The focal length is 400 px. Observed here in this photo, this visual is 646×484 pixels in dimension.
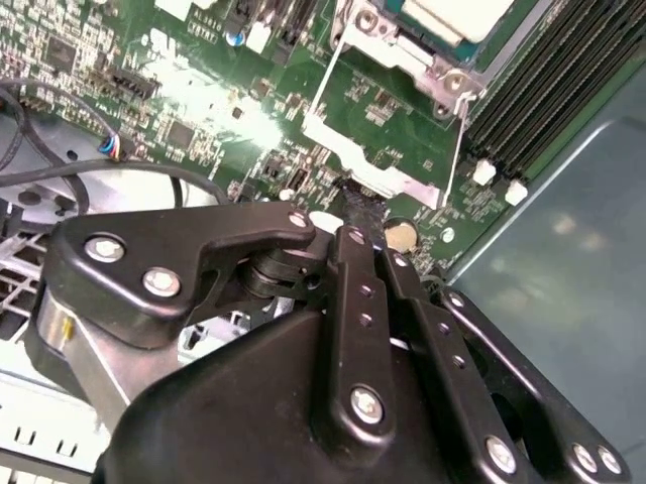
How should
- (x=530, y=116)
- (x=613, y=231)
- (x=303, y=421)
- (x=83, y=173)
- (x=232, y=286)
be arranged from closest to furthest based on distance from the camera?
(x=303, y=421) → (x=232, y=286) → (x=613, y=231) → (x=530, y=116) → (x=83, y=173)

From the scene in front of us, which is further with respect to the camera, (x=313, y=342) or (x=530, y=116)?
(x=530, y=116)

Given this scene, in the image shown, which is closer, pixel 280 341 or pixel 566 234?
pixel 280 341

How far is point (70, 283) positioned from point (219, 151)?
14.0 centimetres

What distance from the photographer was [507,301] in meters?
0.18

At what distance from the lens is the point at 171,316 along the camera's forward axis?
2.64 inches

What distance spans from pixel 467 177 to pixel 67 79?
195 mm

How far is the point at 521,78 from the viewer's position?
17.5cm

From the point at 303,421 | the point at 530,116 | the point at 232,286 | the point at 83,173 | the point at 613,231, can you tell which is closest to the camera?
the point at 303,421

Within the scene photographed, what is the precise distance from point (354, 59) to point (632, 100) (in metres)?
0.12

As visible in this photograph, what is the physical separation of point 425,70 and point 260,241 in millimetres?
117

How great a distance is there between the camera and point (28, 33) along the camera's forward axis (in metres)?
0.17

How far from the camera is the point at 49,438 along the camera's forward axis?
0.18m

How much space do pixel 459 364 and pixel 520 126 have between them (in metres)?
0.14

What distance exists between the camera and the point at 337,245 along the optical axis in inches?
4.51

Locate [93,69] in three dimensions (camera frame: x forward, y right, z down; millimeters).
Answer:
(176, -101, -76)

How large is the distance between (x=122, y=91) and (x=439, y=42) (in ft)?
0.46

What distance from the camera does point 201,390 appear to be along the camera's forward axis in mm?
59

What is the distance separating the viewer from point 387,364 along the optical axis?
2.88 inches

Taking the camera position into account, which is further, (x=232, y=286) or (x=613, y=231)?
(x=613, y=231)

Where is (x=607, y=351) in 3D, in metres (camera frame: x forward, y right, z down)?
(0.135, 0.097, 0.038)

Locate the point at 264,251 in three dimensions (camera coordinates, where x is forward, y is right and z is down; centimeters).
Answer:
(10.7, -1.5, 0.3)

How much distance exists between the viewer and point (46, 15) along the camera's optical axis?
165 millimetres
